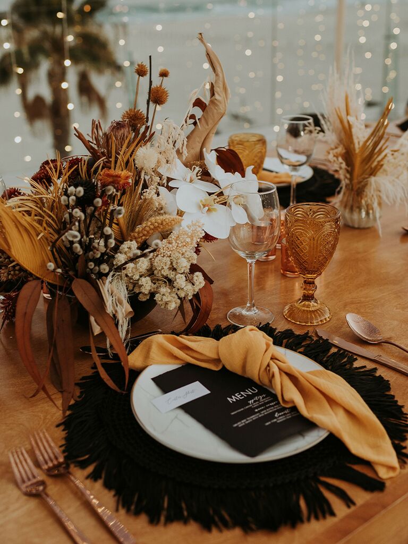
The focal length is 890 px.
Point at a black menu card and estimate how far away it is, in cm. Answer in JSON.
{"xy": [236, 408], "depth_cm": 107.2}
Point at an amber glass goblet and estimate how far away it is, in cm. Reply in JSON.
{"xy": [311, 255], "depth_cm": 129.5}
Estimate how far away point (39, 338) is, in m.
1.30
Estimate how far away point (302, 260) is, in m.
1.31
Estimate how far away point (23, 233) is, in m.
1.14
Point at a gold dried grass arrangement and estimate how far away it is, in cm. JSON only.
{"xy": [366, 151], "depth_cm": 161.0}
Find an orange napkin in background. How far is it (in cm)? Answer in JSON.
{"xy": [286, 383], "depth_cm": 108.3}
